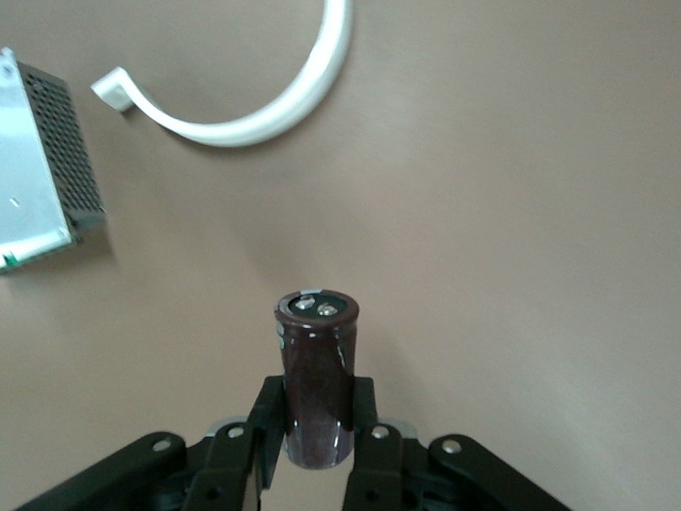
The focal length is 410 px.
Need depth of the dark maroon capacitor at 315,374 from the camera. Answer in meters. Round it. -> 0.13 m from the camera.
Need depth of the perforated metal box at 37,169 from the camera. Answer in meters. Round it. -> 0.26 m from the camera.
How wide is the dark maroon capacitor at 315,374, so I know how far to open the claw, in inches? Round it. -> 1 in or so.
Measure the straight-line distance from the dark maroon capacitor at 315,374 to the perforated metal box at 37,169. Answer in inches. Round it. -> Just about 10 in.
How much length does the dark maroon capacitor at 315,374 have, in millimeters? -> Around 64 mm, longest side.
